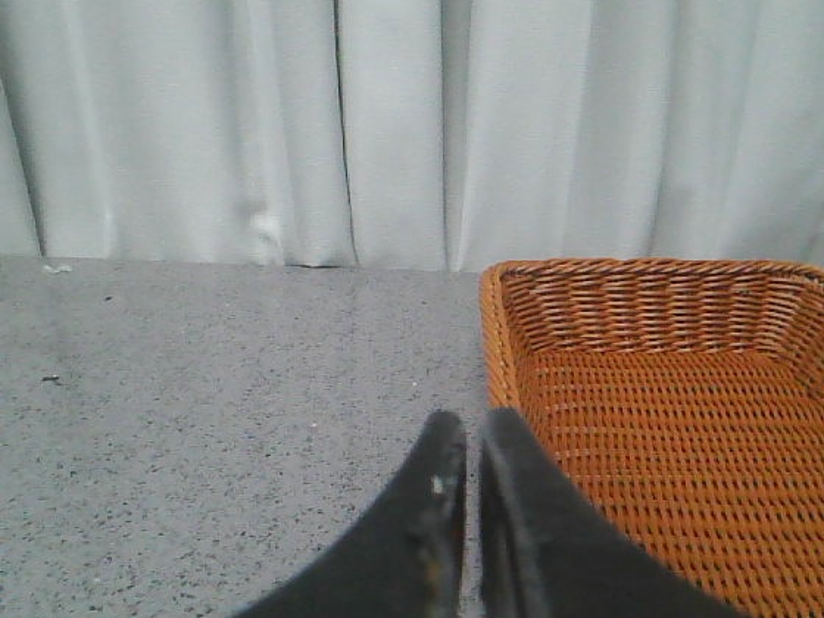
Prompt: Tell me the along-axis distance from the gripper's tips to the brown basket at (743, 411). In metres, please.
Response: 0.276

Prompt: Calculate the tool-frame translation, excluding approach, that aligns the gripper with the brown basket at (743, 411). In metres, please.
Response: 0.163 to the right, 0.144 down

